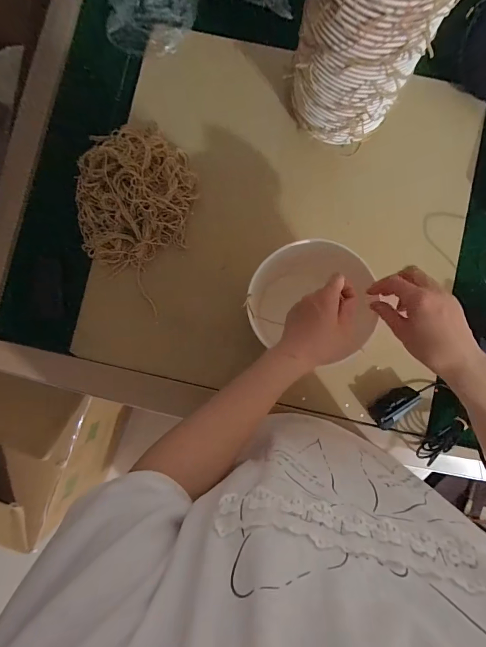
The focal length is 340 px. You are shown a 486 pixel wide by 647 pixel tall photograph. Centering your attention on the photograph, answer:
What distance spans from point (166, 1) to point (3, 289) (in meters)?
0.57

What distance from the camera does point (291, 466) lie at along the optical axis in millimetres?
313

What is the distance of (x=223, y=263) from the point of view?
1.876ft

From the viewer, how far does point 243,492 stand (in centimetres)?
26.6

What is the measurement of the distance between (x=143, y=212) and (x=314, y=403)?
0.41 m

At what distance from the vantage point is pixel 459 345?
0.32m

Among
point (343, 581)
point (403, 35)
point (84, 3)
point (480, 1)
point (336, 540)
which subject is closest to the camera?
point (343, 581)

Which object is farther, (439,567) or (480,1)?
(480,1)

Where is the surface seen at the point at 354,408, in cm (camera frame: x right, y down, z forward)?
(18.1, 13.9, 55.0)

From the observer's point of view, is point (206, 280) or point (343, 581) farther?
point (206, 280)

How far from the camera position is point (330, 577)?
20.1 centimetres

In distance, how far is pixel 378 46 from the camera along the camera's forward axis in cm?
38.5

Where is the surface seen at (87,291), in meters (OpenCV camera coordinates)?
(-0.258, -0.053, 0.562)

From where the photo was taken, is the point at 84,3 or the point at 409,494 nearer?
the point at 409,494

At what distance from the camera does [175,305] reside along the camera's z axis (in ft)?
1.86

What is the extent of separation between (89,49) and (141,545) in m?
0.76

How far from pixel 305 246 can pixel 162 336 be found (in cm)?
27.9

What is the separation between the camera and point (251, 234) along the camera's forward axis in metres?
0.57

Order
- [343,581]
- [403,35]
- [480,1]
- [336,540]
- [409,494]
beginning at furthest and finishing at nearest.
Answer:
[480,1], [403,35], [409,494], [336,540], [343,581]

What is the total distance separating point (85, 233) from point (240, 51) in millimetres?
408

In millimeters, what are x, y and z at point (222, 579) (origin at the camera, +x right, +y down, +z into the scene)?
(-12, 149, 196)

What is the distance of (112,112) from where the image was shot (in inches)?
23.69

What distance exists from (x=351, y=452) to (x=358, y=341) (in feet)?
0.43
